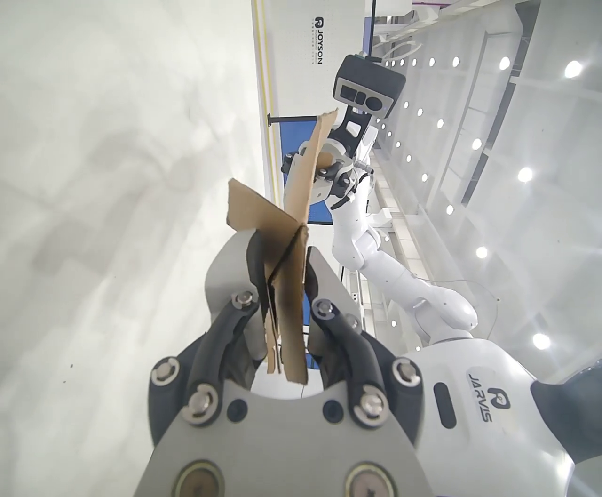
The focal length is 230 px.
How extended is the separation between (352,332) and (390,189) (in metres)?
7.354

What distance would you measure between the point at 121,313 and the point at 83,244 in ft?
0.242

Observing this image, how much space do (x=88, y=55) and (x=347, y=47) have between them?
288.1 cm

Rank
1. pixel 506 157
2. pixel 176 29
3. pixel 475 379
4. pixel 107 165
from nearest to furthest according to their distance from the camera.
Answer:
pixel 107 165 < pixel 176 29 < pixel 475 379 < pixel 506 157

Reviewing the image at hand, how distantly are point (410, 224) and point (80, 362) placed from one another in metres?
6.484

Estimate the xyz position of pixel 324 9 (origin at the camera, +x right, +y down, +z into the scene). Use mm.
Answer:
(360, -2351, 2010)

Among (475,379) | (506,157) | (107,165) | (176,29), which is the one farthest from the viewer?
(506,157)

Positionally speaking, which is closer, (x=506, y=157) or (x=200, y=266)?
(x=200, y=266)

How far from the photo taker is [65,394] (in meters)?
0.150

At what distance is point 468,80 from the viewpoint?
159.31 inches

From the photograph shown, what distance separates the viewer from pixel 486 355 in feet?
1.260

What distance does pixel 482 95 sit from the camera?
3.812 m

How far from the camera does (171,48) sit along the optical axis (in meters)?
0.233

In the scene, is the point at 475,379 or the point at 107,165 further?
the point at 475,379

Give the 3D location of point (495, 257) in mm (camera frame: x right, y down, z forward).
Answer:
(3595, 73, 3720)

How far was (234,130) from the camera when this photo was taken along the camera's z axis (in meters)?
0.426

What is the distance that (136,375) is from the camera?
223 mm

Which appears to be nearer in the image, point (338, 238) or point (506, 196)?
point (338, 238)

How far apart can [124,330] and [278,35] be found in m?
3.103

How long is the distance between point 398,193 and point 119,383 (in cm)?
707.1

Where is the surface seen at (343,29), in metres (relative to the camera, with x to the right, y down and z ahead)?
(0.552, -2.190, 2.077)

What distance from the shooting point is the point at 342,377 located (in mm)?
69

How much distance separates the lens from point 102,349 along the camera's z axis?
18.3 centimetres
